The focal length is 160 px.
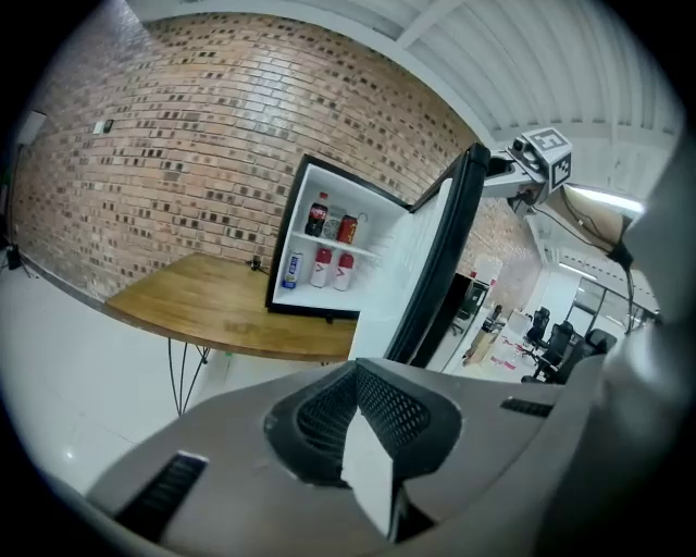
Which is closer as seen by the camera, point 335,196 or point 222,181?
point 335,196

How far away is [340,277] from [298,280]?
18.3cm

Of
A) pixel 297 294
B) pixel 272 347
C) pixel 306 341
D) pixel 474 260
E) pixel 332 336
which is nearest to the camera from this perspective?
pixel 272 347

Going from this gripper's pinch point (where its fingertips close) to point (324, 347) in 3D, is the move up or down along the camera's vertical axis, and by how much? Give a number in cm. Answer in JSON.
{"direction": "down", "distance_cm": 16.0}

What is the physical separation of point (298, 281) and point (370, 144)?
95.9cm

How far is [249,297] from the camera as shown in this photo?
536 mm

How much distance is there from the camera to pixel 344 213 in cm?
69.3

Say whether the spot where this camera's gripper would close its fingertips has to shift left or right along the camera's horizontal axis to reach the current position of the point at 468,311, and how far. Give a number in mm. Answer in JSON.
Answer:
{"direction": "right", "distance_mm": 770}

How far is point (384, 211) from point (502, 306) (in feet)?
12.383

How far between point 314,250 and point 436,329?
2.923 ft

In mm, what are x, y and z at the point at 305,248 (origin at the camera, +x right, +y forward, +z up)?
(-192, 646, 97)

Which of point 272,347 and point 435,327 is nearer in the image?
point 272,347

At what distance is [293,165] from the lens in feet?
2.649

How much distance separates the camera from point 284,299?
20.12 inches

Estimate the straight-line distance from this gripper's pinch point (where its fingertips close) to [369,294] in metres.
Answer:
0.584

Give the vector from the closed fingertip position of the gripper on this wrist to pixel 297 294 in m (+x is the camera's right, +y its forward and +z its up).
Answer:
(-0.208, 0.467, -0.026)

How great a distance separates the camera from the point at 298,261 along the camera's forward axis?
1.841ft

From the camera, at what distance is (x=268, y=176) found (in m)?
0.782

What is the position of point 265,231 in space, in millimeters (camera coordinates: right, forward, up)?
(-506, 881, 241)

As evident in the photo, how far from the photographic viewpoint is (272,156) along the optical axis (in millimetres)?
749

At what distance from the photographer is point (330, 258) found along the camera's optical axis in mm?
685

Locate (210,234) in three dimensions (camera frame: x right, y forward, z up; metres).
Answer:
(-0.821, 0.764, 0.220)

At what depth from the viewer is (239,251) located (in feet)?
2.823

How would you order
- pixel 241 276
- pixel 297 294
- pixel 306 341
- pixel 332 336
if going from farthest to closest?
pixel 241 276 → pixel 297 294 → pixel 332 336 → pixel 306 341

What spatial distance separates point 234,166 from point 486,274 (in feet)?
6.609

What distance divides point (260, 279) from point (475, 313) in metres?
1.424

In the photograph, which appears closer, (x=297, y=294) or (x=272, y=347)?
(x=272, y=347)
